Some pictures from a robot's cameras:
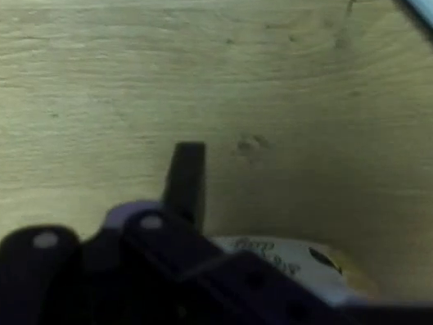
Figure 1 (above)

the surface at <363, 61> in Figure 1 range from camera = 33.1 cm
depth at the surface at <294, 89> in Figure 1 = 33.6 cm
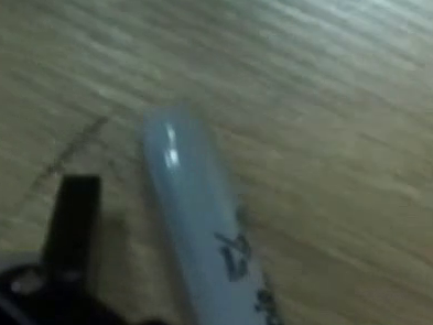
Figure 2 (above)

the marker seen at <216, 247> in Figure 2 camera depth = 15.6 cm
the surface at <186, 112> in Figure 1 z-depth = 33.8 cm
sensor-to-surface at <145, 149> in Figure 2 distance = 16.4 cm
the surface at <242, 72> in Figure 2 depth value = 17.6 cm
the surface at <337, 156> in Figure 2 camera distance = 17.4 cm
